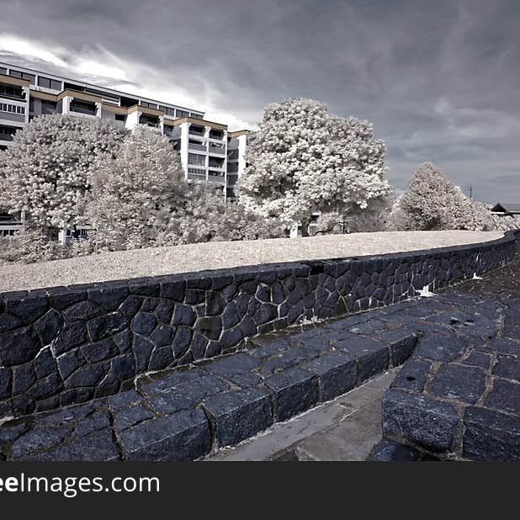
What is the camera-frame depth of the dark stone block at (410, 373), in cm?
339.3
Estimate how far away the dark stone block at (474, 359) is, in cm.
372.7
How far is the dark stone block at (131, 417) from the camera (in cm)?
296.1
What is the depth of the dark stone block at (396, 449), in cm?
282.8
